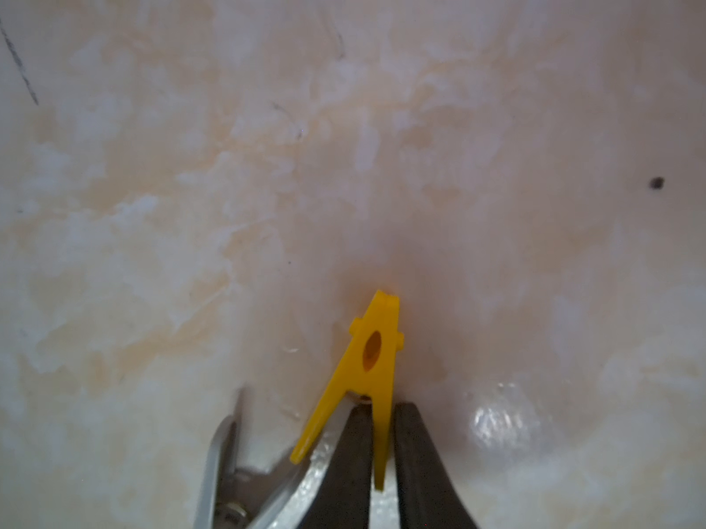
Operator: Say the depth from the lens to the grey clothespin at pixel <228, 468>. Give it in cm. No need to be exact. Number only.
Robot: 11
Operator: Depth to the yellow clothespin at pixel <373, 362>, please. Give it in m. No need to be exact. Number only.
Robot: 0.09
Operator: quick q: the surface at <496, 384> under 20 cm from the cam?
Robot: yes
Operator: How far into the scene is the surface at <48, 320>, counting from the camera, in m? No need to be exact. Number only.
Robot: 0.11
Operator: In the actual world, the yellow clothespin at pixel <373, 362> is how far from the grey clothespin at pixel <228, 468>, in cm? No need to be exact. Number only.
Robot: 6
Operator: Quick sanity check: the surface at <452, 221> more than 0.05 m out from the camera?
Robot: yes
